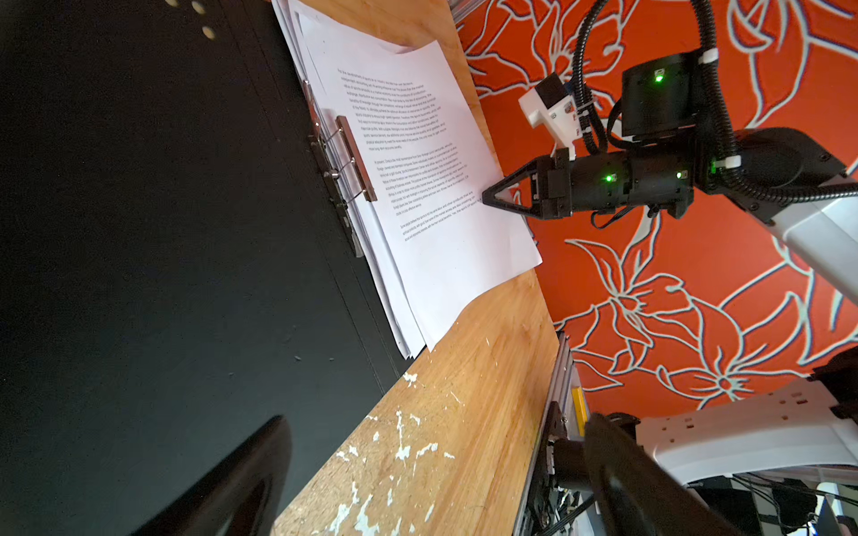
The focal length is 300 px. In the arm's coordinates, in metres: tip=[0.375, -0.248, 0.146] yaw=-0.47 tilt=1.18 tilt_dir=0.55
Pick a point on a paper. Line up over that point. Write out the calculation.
Paper: at (460, 246)
Where the gripper would land: (247, 423)
Error right in the picture ≈ 0.215 m
Error up in the picture ≈ 0.187 m
Picture right, in the arm's axes = (cos(yaw), sin(yaw)) = (cos(-0.47), sin(-0.47)) = (0.892, -0.453)
Picture up, in the arm's axes = (-sin(yaw), cos(yaw)) = (0.453, 0.892)
Move = error right · picture right + error up · picture up = 0.215 · (0.892, -0.453) + 0.187 · (0.453, 0.892) = (0.276, 0.069) m
Target = tip + move = (0.375, -0.248) + (0.276, 0.069) = (0.651, -0.179) m
Length of the move = √(0.276² + 0.069²) = 0.284 m
Lined up before moving (within 0.02 m)? 0.284 ≥ 0.02, so no
